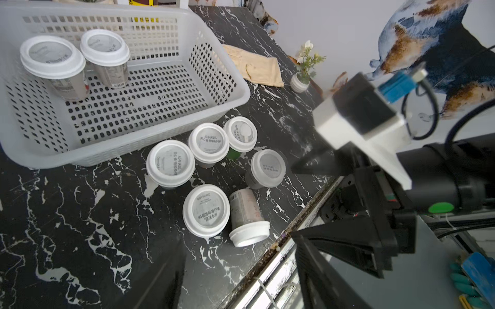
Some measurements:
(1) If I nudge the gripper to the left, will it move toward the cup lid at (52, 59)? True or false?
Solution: True
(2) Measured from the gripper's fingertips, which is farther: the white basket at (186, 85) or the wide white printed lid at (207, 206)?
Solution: The white basket
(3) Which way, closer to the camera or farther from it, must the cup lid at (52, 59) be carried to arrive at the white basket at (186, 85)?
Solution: Farther
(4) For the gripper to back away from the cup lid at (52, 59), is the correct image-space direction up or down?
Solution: Down
